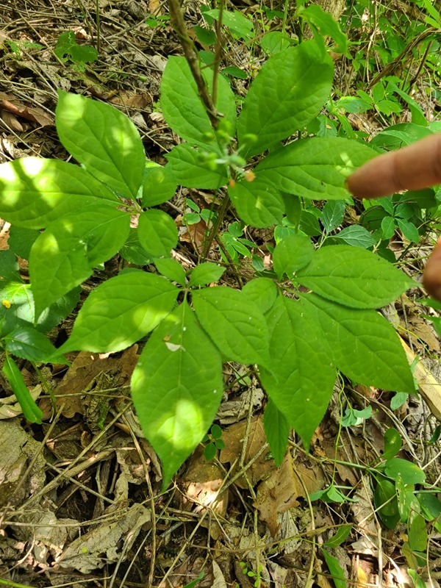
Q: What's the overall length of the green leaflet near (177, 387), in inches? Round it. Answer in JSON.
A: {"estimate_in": 4}
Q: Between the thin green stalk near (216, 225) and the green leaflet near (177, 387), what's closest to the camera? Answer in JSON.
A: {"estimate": "green leaflet"}
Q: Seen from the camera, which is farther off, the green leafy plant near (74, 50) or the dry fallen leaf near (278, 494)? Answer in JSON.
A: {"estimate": "green leafy plant"}
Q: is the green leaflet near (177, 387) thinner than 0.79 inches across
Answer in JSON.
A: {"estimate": false}
